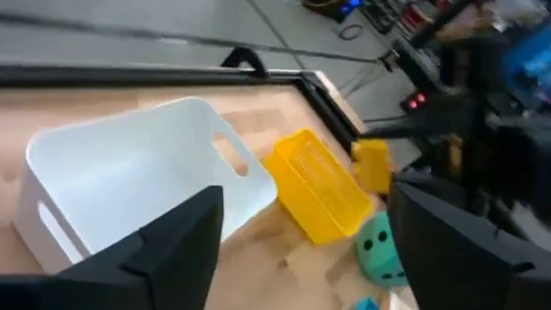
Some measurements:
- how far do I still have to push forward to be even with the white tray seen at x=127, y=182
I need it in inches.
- roughly 8.7 in
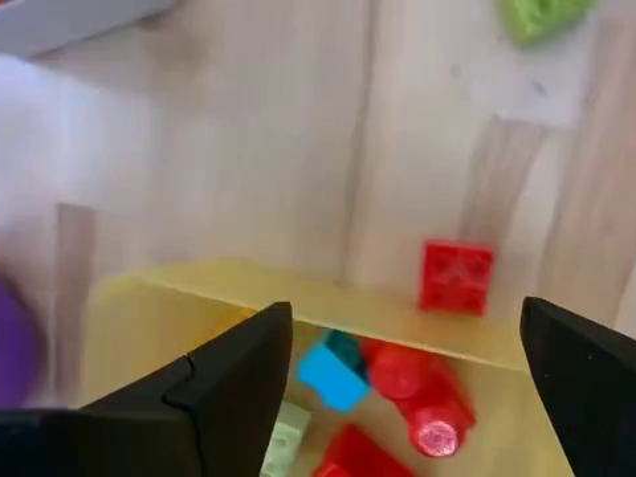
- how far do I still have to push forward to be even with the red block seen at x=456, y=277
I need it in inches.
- roughly 3.6 in
